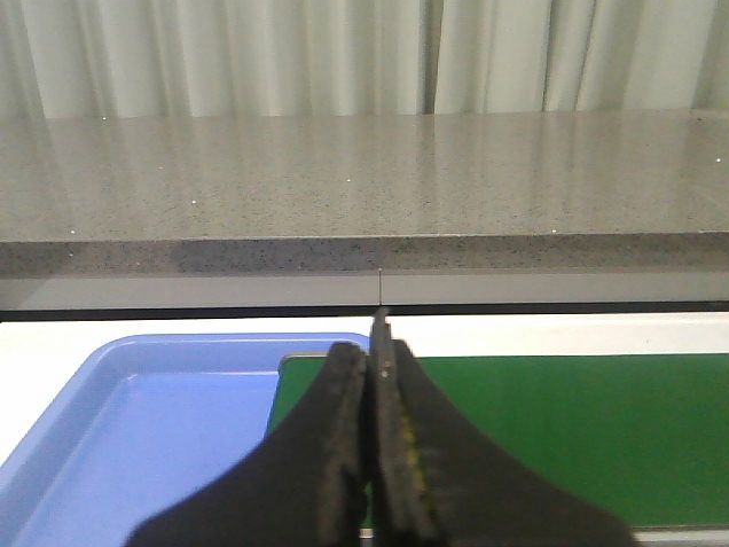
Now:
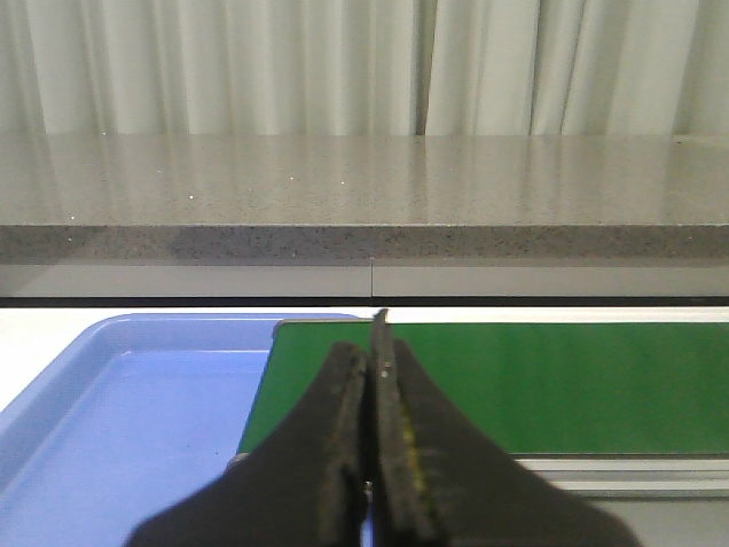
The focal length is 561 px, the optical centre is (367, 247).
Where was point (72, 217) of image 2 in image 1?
[72, 231]
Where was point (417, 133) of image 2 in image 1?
[426, 111]
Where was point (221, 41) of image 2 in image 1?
[220, 19]
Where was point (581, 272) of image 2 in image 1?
[596, 279]
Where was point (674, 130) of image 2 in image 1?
[695, 103]
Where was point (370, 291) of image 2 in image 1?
[379, 300]
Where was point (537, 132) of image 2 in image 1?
[550, 107]
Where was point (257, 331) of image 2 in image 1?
[266, 353]
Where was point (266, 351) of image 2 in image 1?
[275, 374]
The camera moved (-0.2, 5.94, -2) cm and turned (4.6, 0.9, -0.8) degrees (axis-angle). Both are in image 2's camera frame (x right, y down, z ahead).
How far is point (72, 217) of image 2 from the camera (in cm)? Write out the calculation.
Match in image 1: (72, 231)
Lens distortion: small
Without the rotation = (72, 231) rotated by (-4.6, -0.9, 0.8) degrees = (60, 272)
Disparity in y = 272 − 217 = 55 px
Pixels from centre = 272 − 247 = 25 px
Depth = (focal length × move down − pixels from centre × move ahead) ÷ disparity = (561 × 5.94 − 25 × (-2)) ÷ 55 = (3332.34 − (-50)) ÷ 55 = 3382.34 ÷ 55 = 61.5 cm
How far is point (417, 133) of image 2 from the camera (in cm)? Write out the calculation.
Match in image 1: (426, 111)
Lens distortion: small
Without the rotation = (426, 111) rotated by (-4.6, -0.9, 0.8) degrees = (418, 159)
Disparity in y = 159 − 133 = 26 px
Pixels from centre = 159 − 247 = -88 px
Depth = (focal length × move down − pixels from centre × move ahead) ÷ disparity = (561 × 5.94 − (-88) × (-2)) ÷ 26 = (3332.34 − 176) ÷ 26 = 3156.34 ÷ 26 = 121.4 cm
